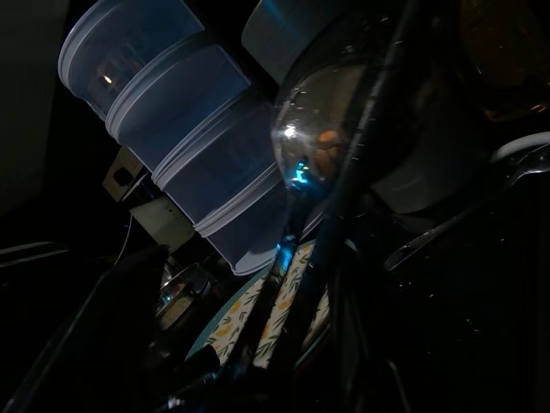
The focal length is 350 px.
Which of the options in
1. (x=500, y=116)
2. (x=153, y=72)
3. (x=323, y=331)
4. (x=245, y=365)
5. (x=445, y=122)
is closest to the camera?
(x=245, y=365)

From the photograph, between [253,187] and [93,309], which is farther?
[253,187]

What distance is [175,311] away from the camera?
43.5 centimetres

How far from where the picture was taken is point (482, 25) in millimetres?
347

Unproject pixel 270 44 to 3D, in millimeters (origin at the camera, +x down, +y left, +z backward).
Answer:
(-133, 5, -304)

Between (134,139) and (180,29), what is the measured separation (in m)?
0.158

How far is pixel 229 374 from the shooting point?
63 millimetres

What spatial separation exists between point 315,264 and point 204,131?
16.04 inches

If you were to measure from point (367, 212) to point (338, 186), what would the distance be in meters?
0.341

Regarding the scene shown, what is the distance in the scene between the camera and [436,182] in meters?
0.313

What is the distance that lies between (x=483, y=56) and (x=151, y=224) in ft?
2.363

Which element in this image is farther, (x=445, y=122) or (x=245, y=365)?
(x=445, y=122)

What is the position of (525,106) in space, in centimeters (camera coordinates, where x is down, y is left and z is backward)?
(-9.0, -24.8, -34.7)

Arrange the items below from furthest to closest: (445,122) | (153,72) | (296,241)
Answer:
(153,72) > (445,122) > (296,241)

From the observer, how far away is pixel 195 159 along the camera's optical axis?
18.51 inches

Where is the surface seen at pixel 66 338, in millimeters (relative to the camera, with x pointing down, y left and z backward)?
(27, 41, -67)

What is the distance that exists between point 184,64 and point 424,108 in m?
0.404

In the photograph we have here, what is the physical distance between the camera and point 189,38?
0.431 metres

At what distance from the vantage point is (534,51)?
0.329 metres

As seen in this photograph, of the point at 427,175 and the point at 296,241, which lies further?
the point at 427,175

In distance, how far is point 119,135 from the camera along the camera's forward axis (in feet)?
1.546

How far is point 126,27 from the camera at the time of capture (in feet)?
1.437
